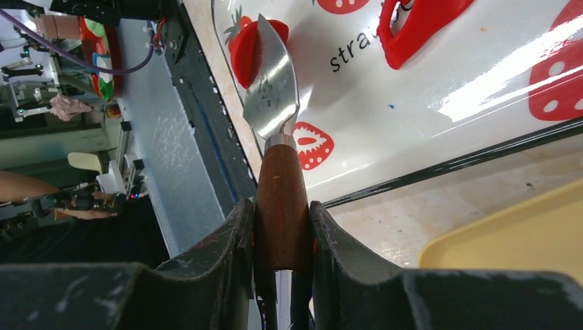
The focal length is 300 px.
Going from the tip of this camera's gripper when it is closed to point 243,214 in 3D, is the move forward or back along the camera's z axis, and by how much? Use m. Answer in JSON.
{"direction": "back", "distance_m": 0.030}

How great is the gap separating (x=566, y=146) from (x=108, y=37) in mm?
864

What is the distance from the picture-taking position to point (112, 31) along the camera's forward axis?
2.336 feet

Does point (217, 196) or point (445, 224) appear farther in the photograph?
point (217, 196)

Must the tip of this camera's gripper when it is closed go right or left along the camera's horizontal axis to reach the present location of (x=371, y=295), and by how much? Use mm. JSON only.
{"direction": "right", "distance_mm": 16}

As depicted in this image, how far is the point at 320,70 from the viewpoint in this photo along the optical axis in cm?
24.6

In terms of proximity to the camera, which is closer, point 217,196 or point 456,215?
point 456,215

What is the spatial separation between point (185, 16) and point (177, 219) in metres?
0.439

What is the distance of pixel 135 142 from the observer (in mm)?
824

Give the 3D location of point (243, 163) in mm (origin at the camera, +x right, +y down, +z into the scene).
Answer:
(-63, -5, 389)

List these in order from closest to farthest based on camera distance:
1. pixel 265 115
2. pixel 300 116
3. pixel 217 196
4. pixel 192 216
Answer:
pixel 265 115 → pixel 300 116 → pixel 217 196 → pixel 192 216

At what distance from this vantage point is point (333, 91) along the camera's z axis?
0.241 m

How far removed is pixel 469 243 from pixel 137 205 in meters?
1.047

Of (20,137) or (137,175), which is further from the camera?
(20,137)

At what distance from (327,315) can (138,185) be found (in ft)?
3.135

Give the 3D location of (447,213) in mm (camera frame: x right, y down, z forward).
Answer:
(101, 30, 193)

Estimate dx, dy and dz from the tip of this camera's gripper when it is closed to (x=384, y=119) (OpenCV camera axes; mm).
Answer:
(70, -54, 61)

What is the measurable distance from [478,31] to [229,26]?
0.890 ft

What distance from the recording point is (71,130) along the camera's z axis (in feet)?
16.173

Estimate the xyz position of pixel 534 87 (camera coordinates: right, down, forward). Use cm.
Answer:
(11.7, -3.8, 14.1)

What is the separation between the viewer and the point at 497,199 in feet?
0.550

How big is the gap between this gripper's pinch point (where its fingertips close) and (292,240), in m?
0.036

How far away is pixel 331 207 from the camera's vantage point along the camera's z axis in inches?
10.97

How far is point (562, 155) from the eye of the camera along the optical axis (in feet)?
0.465

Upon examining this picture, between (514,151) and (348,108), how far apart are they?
0.113 m

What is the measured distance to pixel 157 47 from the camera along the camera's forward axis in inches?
20.43

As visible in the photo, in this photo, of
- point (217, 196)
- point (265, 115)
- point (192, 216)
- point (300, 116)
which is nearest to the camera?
point (265, 115)
